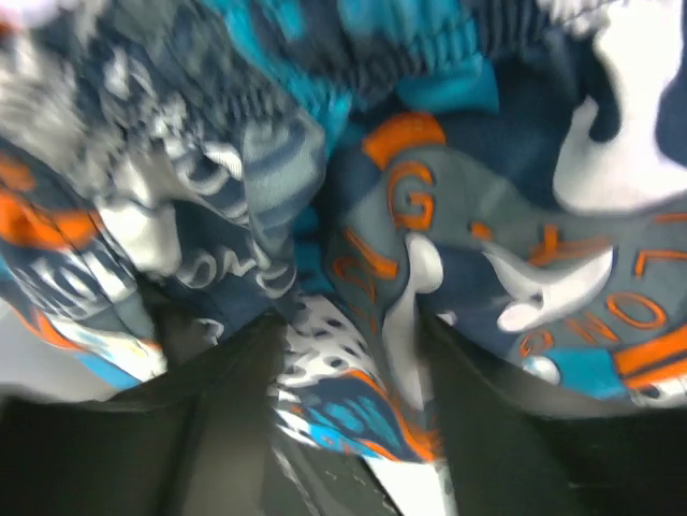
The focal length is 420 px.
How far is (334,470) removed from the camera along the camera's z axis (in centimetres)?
38.8

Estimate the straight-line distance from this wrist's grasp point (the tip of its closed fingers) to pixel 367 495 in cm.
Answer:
28.9

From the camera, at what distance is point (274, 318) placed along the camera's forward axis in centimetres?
12.8

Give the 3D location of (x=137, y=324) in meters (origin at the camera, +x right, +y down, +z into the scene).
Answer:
(-0.067, 0.019, 0.132)

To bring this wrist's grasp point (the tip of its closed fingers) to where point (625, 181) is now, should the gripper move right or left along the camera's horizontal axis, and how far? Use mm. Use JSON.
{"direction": "right", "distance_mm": 55}

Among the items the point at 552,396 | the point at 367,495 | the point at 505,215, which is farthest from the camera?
the point at 367,495

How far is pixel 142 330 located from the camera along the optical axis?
0.438ft

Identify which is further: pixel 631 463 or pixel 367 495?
pixel 367 495

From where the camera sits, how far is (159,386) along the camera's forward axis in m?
0.079

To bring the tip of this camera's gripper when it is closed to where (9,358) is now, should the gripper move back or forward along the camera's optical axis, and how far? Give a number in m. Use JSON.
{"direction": "forward", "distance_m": 0.451}

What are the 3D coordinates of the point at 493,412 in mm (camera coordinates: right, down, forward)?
(21, 22, 62)

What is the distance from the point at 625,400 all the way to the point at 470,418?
0.258ft

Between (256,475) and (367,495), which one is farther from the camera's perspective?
(367,495)

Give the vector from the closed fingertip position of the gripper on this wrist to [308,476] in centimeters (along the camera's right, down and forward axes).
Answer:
(-4.0, 18.2, 24.6)

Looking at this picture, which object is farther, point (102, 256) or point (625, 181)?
point (102, 256)

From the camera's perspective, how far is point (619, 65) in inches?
2.82

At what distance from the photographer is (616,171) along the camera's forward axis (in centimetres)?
8.2

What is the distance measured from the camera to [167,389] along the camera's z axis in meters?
0.077

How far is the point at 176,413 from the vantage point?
61 mm

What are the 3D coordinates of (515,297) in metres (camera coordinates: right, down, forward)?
(0.042, 0.008, 0.108)

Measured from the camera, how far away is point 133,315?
13.0 centimetres

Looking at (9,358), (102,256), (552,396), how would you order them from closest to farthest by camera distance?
(552,396) < (102,256) < (9,358)

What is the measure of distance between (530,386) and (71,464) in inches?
2.80

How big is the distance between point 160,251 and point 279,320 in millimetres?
40

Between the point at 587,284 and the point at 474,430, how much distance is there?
53 millimetres

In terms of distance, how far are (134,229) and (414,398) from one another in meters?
0.098

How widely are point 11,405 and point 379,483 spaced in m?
0.389
